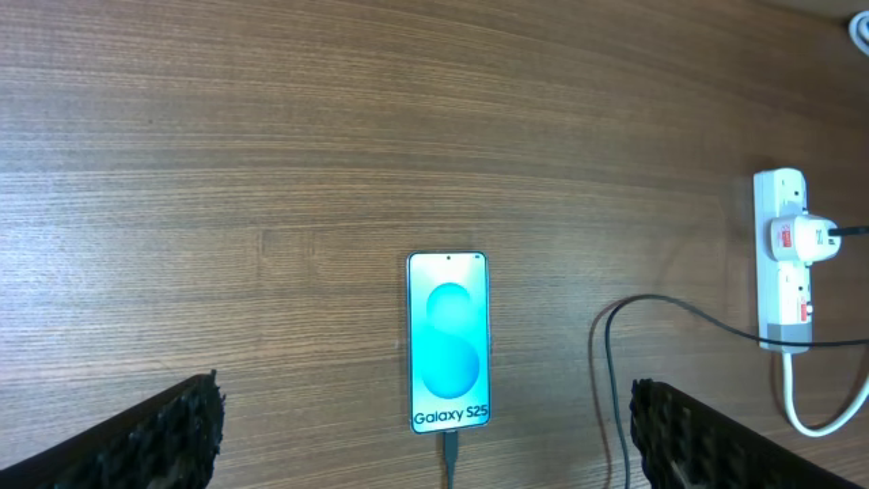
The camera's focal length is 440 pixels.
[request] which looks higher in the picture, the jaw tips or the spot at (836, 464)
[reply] In the picture, the jaw tips appear higher than the spot at (836, 464).
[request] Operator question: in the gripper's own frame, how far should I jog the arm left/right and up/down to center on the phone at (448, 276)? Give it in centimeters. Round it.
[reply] Shift 1 cm to the right and 11 cm down.
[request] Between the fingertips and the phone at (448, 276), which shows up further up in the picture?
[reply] The phone at (448, 276) is further up in the picture.
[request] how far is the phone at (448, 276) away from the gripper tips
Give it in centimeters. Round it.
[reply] Looks like 27 cm.
